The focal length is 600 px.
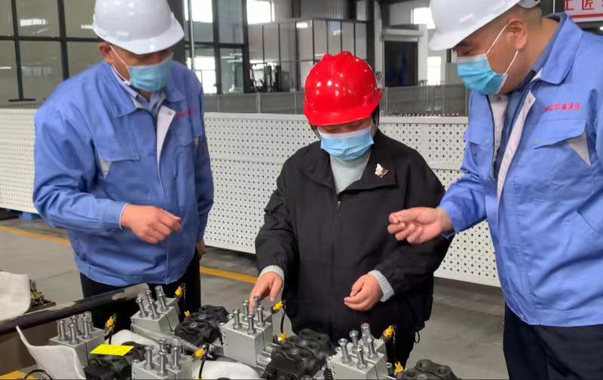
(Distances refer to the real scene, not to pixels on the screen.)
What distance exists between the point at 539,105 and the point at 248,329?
0.87 meters

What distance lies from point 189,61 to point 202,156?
1000cm

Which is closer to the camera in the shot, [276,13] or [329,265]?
[329,265]

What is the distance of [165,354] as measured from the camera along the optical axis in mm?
1287

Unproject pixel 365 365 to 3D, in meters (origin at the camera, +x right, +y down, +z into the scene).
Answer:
(0.14, 0.37, 1.25)

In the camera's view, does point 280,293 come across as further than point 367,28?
No

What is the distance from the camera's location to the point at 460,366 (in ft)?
10.8

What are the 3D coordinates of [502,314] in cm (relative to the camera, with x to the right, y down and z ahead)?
(137, 85, 407)

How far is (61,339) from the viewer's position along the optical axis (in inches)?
60.2

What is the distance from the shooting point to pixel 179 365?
51.4 inches

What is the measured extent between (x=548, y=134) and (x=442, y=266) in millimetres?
3051

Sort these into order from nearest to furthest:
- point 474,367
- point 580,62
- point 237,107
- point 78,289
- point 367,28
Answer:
1. point 580,62
2. point 474,367
3. point 78,289
4. point 237,107
5. point 367,28

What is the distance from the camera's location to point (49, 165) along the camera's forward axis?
5.90 feet

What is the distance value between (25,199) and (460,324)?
5261 mm

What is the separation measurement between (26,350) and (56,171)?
0.52 meters

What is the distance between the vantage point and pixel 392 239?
1.69m

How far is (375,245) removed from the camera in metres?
1.67

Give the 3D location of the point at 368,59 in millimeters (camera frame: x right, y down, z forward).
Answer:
(1916, -3745, 17203)

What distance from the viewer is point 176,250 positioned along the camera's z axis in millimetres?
2016

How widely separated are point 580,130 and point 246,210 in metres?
3.87

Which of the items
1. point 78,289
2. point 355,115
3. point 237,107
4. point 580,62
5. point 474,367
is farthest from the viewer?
point 237,107

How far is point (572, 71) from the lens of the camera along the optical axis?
1.36m

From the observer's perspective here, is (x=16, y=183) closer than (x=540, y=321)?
No
